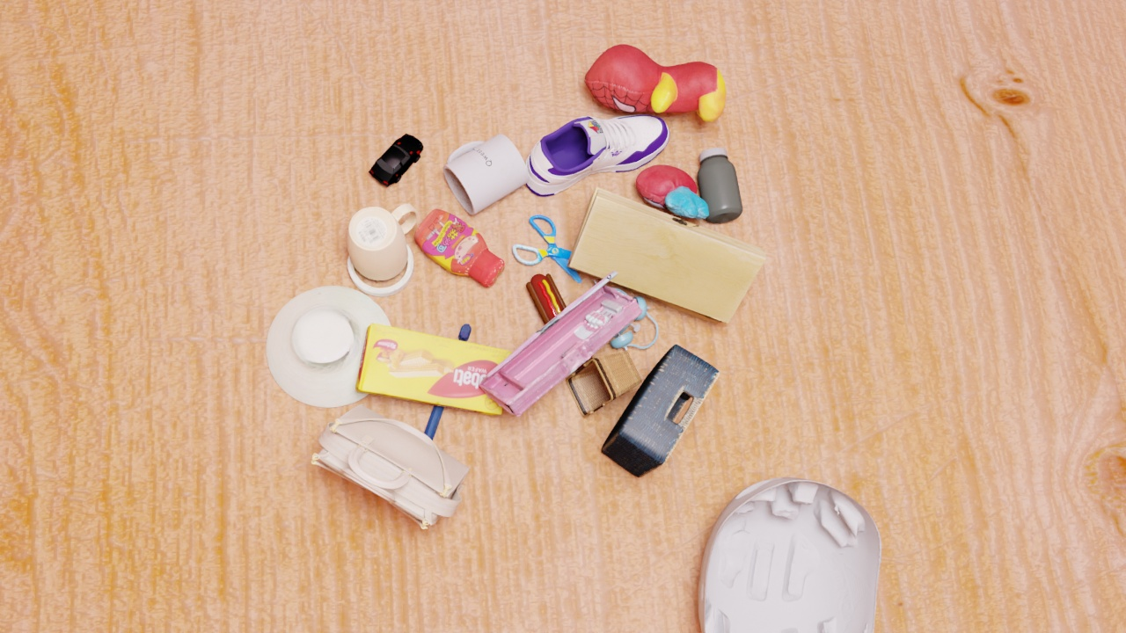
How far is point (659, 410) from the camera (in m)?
1.045
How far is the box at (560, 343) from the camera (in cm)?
108.7
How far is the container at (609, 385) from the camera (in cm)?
112.8
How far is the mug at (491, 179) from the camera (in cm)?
120.2
